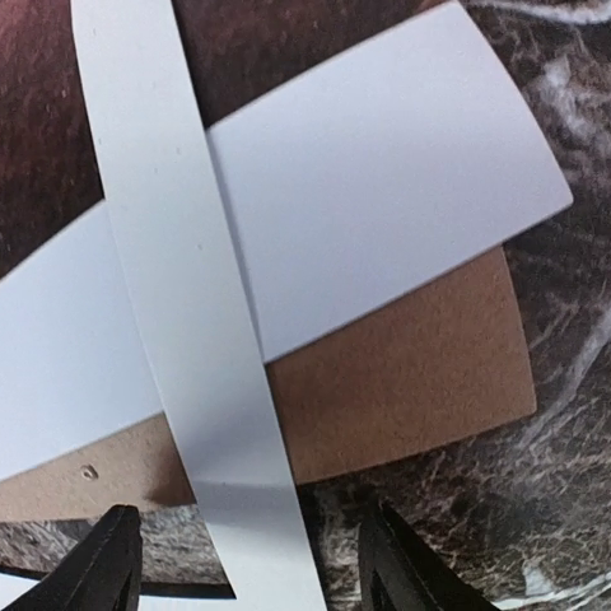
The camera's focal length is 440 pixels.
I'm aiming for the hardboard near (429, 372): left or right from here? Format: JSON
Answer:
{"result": "right"}
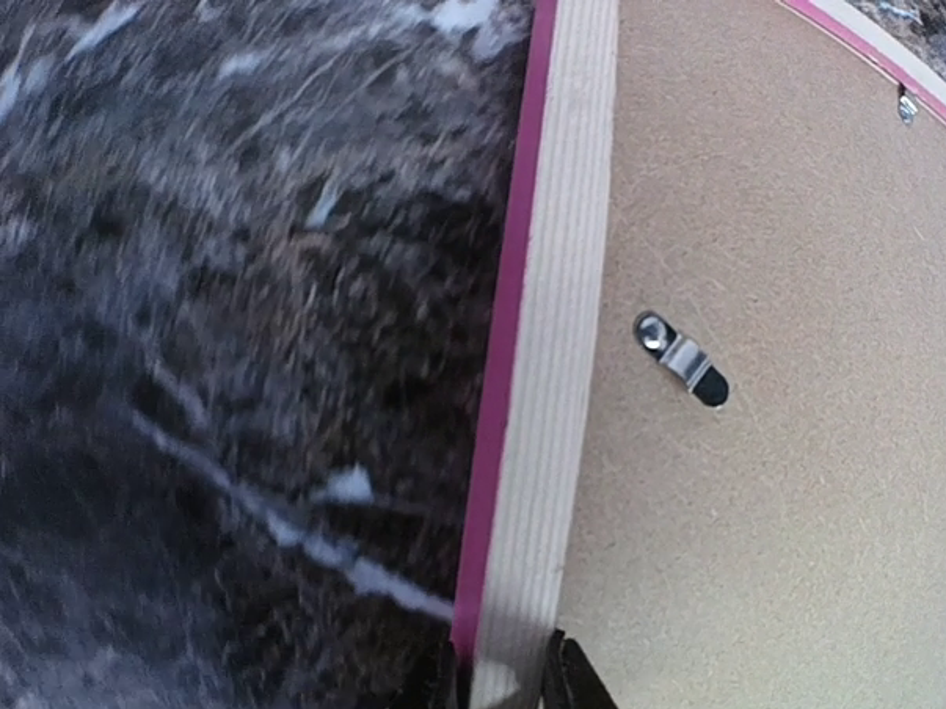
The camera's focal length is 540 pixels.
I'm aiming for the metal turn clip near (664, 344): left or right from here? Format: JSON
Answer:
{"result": "right"}
